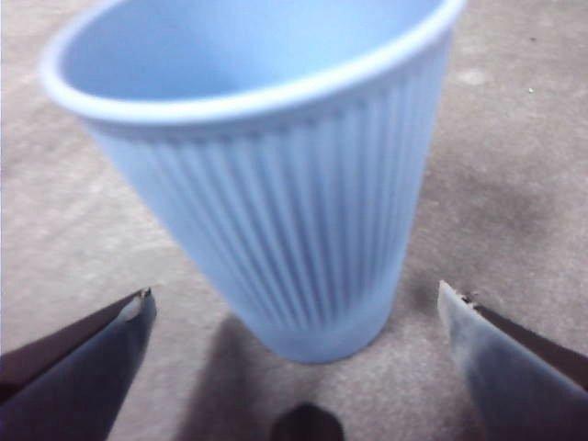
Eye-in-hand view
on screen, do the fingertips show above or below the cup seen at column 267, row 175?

below

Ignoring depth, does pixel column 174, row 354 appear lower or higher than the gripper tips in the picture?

lower

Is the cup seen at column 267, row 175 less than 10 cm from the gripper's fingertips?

yes

